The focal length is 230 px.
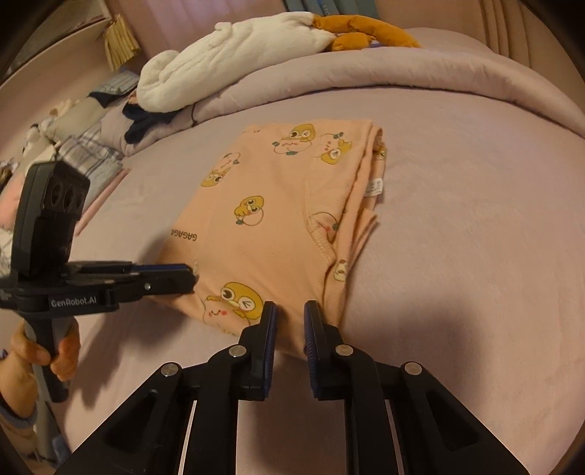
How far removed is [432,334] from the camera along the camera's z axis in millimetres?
89

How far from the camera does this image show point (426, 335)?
90 millimetres

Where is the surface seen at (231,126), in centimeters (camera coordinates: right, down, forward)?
(-11.0, -22.8, 35.7)

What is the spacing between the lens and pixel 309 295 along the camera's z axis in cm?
11.4

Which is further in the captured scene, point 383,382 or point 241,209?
point 241,209

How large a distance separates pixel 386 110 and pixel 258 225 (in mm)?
239

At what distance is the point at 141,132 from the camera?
1.694 feet

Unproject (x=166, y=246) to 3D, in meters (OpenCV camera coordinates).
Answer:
(-0.111, -0.004, 0.178)

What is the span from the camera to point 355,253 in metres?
0.127

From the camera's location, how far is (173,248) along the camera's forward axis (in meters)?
0.173

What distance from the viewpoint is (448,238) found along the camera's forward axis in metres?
0.114

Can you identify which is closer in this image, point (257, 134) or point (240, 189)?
point (240, 189)

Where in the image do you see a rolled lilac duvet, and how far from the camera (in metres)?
(402, 73), 0.252 metres

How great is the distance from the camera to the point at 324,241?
0.120m

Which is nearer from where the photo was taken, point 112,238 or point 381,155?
point 381,155

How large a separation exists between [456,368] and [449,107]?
0.318 metres

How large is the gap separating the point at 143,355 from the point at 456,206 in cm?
24.9

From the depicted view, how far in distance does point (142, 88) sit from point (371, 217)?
0.618 metres
